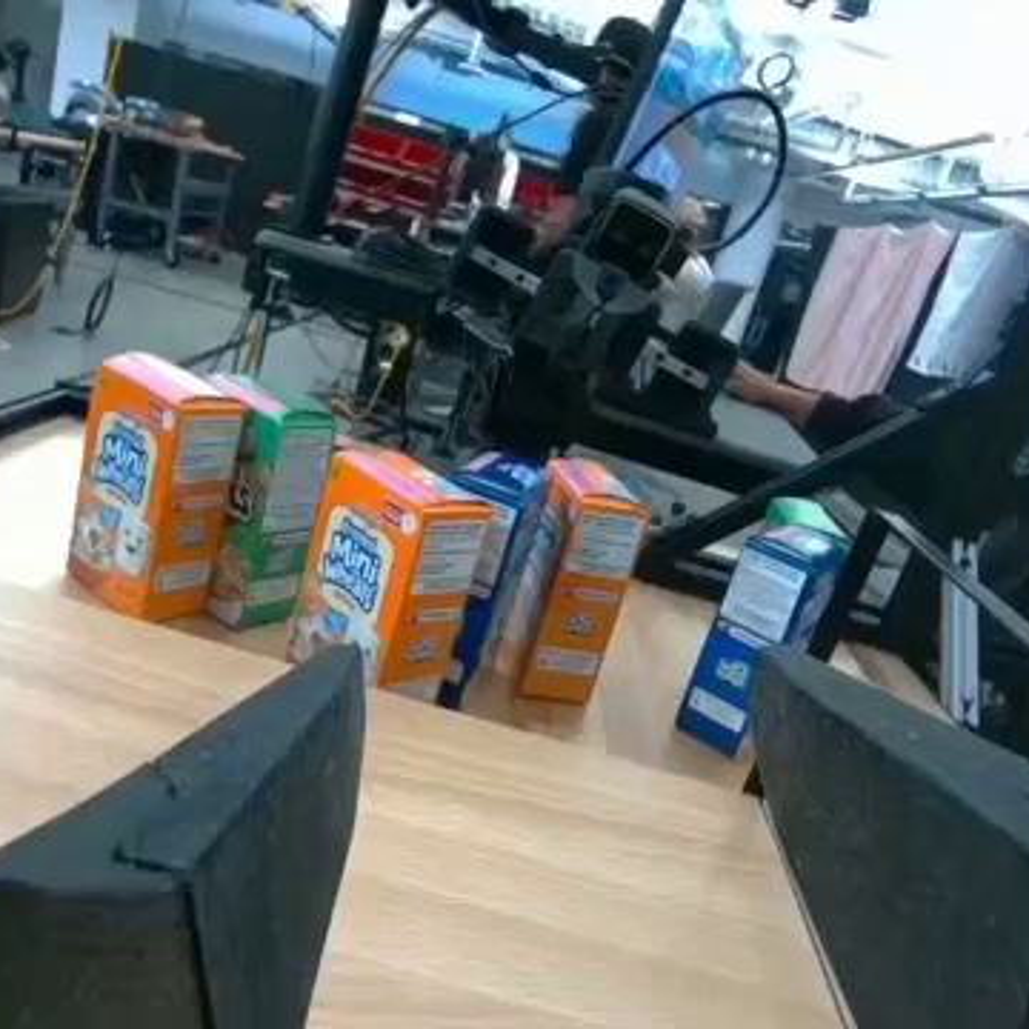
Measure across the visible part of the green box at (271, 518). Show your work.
Real size: about 12.7 cm
Edges: (271, 393), (271, 621)
Apparent size = 621 - 393 = 228 px
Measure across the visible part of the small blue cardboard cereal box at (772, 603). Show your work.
Real size: about 13.3 cm
Edges: (714, 745), (805, 526)
Apparent size = sqrt((805 - 714)^2 + (745 - 526)^2) = 237 px
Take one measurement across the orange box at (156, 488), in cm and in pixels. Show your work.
Real size: about 7.7 cm
Edges: (82, 474), (223, 501)
Apparent size = sqrt((223 - 82)^2 + (501 - 474)^2) = 144 px
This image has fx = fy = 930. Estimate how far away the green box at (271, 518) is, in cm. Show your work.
Distance = focal length * real size / apparent size = 930 * 12.7 / 228 = 51.8 cm
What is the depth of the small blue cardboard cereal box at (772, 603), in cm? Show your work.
Distance = focal length * real size / apparent size = 930 * 13.3 / 237 = 52.2 cm
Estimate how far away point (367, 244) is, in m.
1.194
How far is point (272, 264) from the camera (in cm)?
120.7
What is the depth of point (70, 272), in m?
4.911
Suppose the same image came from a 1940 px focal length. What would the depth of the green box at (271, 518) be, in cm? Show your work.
Distance = focal length * real size / apparent size = 1940 * 12.7 / 228 = 108.1 cm
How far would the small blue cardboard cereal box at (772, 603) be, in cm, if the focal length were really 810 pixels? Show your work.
Distance = focal length * real size / apparent size = 810 * 13.3 / 237 = 45.5 cm
